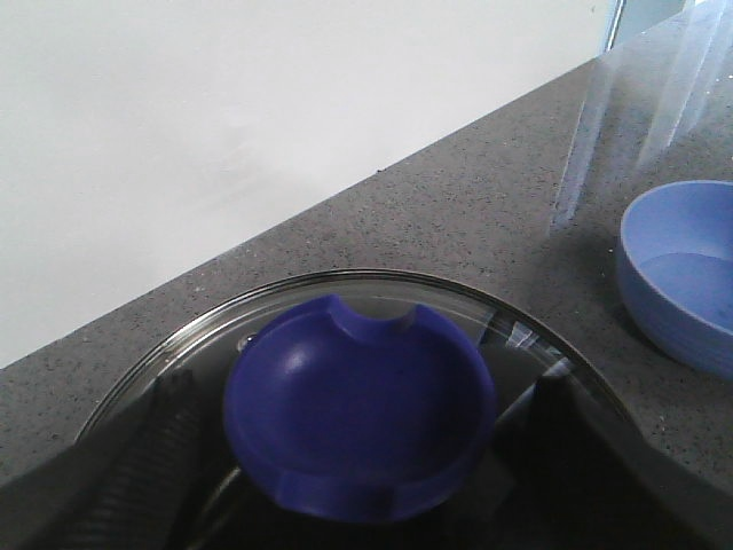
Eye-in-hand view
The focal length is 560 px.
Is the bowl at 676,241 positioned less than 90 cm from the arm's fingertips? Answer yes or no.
yes
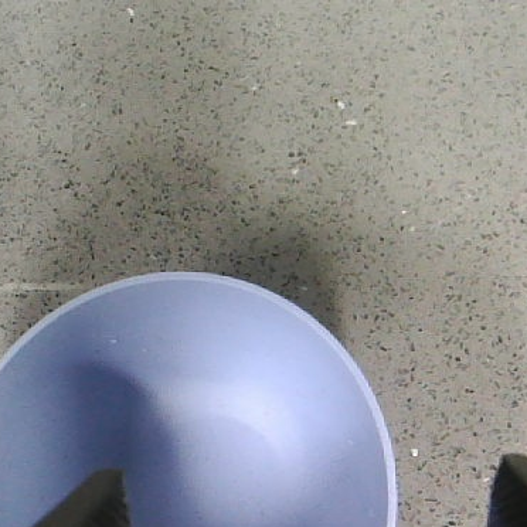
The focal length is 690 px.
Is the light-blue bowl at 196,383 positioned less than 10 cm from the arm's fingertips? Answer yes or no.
no
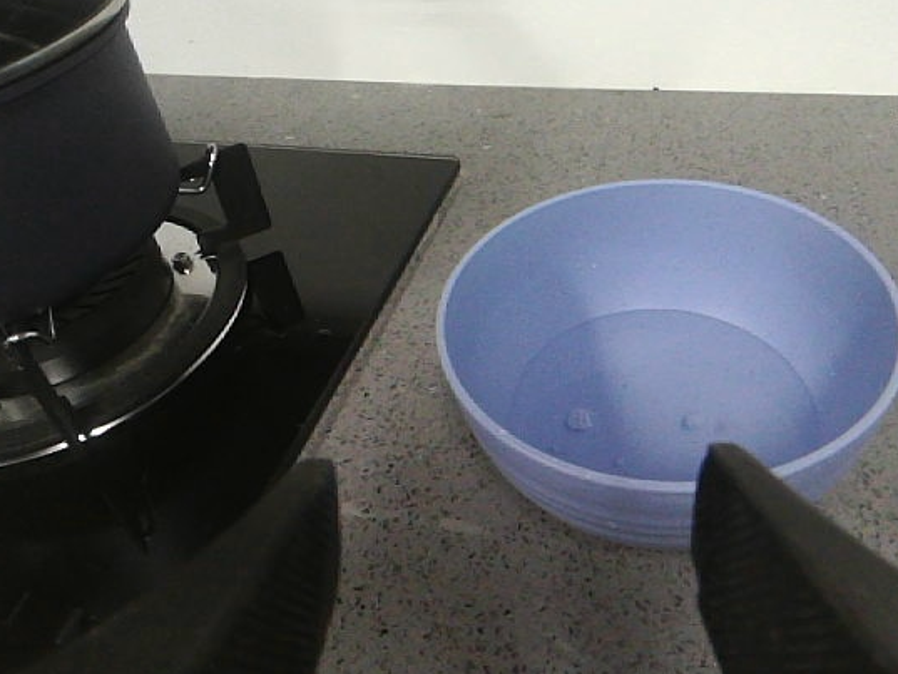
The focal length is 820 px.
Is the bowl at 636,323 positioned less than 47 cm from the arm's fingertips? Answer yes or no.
yes
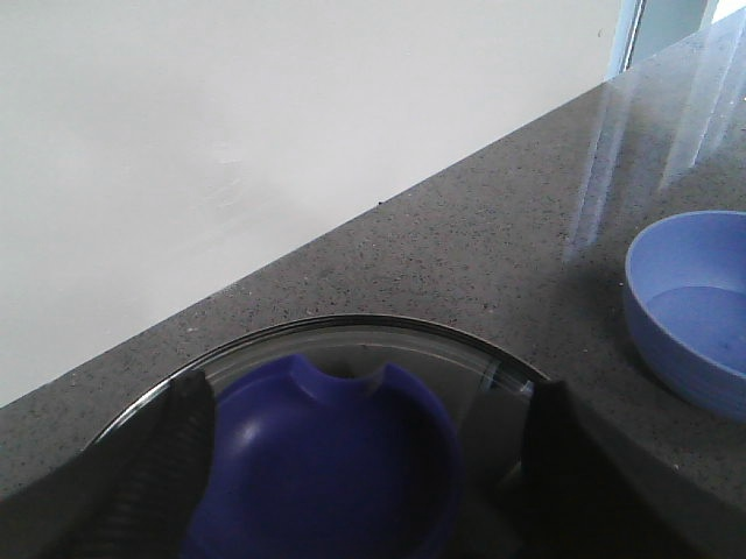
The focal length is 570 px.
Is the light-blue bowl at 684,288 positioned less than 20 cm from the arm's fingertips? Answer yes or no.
no
